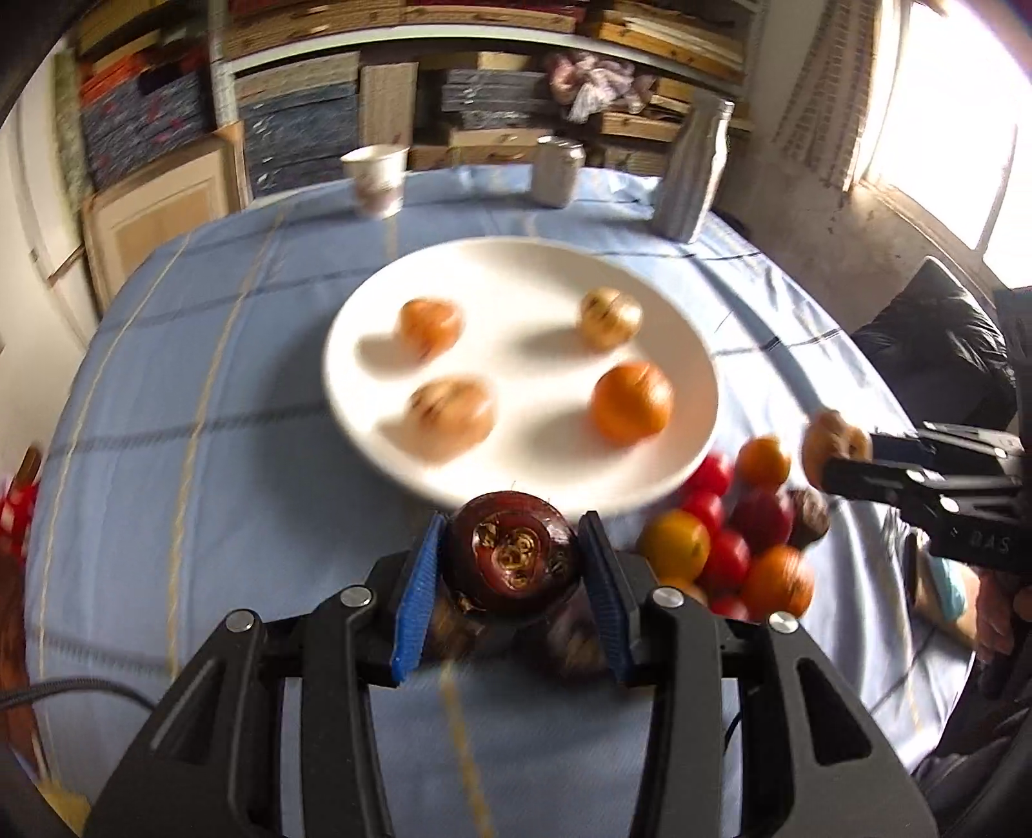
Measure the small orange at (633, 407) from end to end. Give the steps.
True size ≈ 4.3 cm
Opposite edges: (614, 367), (648, 436)
Size in the image = √((648 - 614)² + (436 - 367)²) = 77 px
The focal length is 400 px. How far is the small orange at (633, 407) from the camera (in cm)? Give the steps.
Depth = focal length · true size / size in the image = 400 · 4.3 / 77 = 22.3 cm
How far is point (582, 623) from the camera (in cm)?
15.7
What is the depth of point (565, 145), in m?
0.40
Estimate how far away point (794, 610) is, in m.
0.15
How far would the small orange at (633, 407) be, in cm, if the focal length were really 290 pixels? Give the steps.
Depth = focal length · true size / size in the image = 290 · 4.3 / 77 = 16.2 cm
